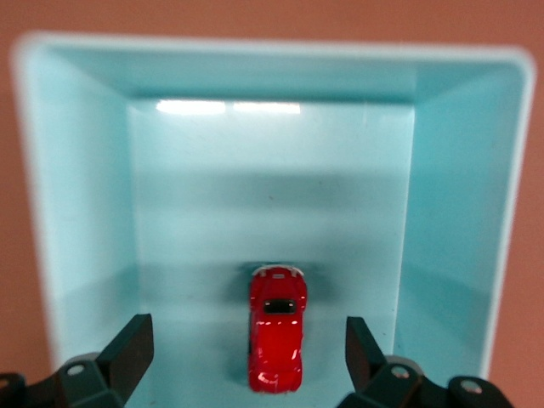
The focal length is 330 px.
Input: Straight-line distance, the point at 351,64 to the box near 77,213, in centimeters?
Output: 17.5 centimeters
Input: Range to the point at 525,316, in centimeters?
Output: 29.4 centimeters
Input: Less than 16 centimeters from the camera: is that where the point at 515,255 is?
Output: No
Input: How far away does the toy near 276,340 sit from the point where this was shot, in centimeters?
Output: 22.5 centimeters
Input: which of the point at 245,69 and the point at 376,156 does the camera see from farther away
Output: The point at 376,156
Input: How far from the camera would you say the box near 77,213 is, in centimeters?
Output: 18.7 centimeters
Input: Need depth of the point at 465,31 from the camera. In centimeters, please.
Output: 24.7 centimeters
